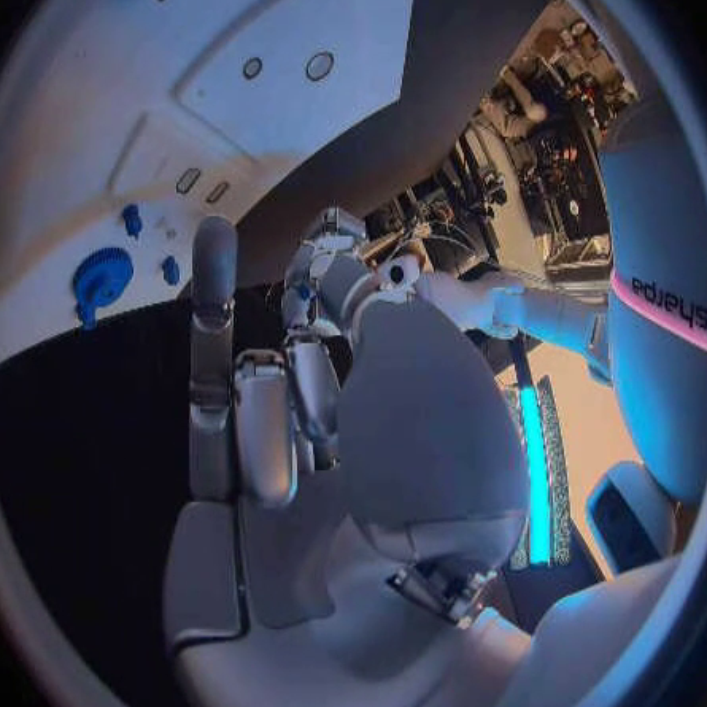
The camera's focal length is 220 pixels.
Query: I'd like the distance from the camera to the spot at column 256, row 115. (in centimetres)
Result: The camera is 10.8 centimetres from the spot at column 256, row 115.
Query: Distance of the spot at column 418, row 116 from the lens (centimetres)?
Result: That's 22.4 centimetres.
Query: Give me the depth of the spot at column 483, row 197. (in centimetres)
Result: Roughly 46.9 centimetres.
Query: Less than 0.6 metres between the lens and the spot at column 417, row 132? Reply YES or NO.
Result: YES
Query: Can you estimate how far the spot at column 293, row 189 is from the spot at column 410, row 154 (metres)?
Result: It comes to 0.253 metres.
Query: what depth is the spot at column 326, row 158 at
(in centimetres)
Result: 22.4 centimetres from the camera.
